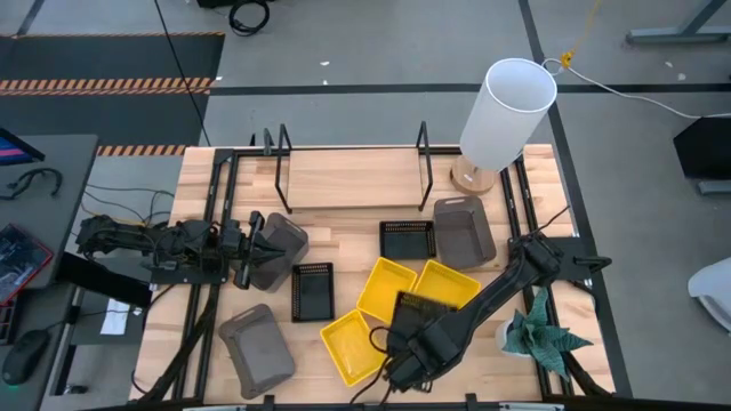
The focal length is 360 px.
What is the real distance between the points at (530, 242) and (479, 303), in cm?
17.0
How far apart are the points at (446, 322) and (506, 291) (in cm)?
11.5
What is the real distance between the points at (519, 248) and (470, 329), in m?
0.181
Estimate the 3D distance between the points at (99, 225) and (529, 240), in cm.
94.6
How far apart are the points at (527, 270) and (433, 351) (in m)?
0.208
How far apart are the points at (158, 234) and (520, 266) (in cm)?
79.0
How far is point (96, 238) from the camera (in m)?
0.841
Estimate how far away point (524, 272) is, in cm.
61.5
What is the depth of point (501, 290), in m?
0.610
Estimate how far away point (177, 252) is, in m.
0.839
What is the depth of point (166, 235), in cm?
85.5
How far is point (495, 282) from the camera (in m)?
0.616
